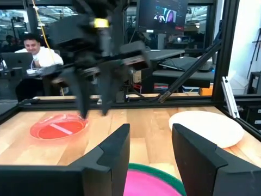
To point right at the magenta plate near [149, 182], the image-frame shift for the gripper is down.
